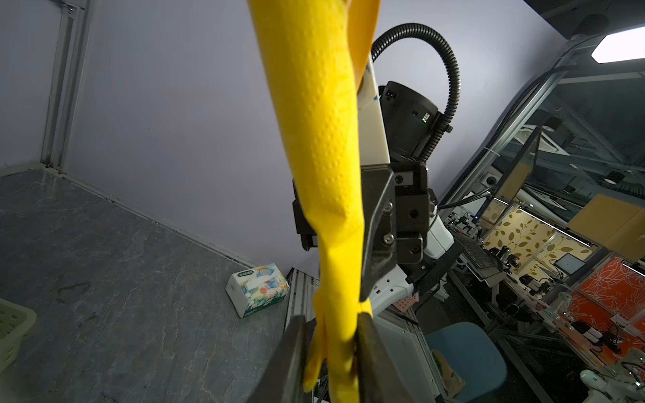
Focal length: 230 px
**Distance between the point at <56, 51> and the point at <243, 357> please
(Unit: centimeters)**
76.3 cm.

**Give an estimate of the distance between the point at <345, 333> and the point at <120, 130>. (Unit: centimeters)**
79.3 cm.

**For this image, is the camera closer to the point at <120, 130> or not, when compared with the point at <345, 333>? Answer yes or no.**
No.

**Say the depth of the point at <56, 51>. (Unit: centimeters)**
52.3 cm.

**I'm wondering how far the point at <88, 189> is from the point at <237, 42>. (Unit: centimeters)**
52.7 cm.

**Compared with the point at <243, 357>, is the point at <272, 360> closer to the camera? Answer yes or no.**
Yes.

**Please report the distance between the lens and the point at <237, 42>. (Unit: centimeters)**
54.6 cm.

